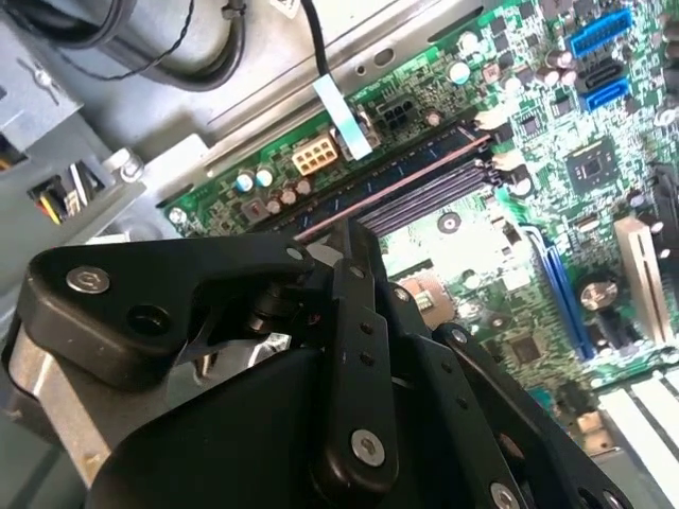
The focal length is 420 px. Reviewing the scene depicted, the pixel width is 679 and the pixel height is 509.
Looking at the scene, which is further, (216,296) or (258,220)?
(258,220)

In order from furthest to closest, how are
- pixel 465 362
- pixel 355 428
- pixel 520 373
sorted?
pixel 520 373 > pixel 465 362 > pixel 355 428

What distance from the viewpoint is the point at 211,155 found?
208mm

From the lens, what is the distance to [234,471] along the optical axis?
0.189 feet

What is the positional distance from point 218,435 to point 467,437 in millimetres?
42

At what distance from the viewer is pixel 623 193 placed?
20.9 centimetres

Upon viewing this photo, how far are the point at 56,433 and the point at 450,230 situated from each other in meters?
0.187

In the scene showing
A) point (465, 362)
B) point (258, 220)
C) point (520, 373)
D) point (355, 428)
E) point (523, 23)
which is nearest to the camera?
point (355, 428)

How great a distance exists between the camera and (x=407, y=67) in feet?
0.588

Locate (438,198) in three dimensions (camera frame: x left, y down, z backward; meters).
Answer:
(-0.049, -0.027, -0.204)

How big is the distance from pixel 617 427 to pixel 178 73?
31.8 centimetres

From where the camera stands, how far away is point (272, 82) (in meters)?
0.196

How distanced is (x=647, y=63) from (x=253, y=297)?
0.194 m

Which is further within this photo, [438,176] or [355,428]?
[438,176]

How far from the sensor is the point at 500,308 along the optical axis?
0.245 meters

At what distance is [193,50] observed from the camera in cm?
18.9

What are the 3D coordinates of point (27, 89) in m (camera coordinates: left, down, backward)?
(0.107, -0.057, -0.143)

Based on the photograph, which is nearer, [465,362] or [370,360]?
[370,360]

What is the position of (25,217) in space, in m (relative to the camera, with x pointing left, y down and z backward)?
(0.109, -0.013, -0.144)

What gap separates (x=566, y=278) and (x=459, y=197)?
0.253ft

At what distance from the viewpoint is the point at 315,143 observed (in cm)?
18.4

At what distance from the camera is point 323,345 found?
92mm

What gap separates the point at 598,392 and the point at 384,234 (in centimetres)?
19.4
